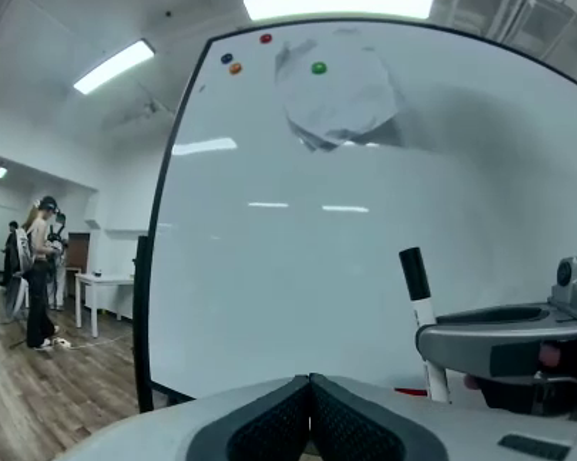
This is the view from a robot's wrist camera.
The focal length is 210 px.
Along the viewing direction, how far away is the spot at column 268, row 288? Answer in mm. Digits only. 333
Could you estimate how far the spot at column 311, row 268 is from the camera? Answer in mm. Digits only. 322
Could you tell me how far apart the spot at column 185, row 235 and the spot at column 268, row 288 really are? Answer in mm. Digits only. 194
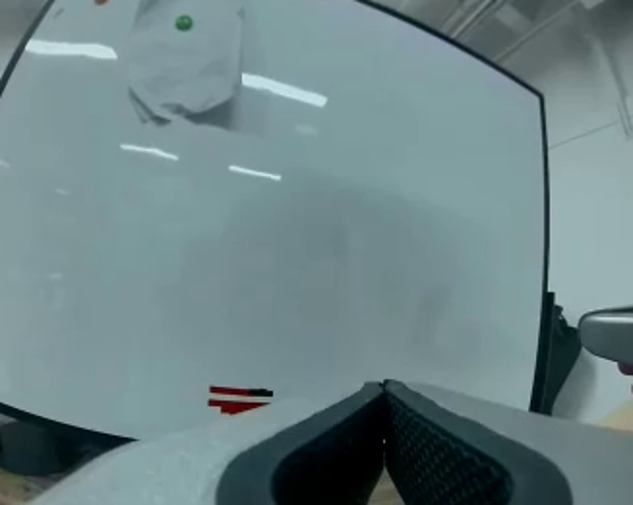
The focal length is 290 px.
Along the viewing direction, how far away is the spot at column 306, row 335? Answer in mm. Digits only. 455
Could you estimate how far the spot at column 366, row 316 is from the camera? Answer in mm. Digits only. 476
Could you tell me how far apart the spot at column 512, row 440 and the spot at column 213, row 366 really are? Answer in mm. Digits only. 437
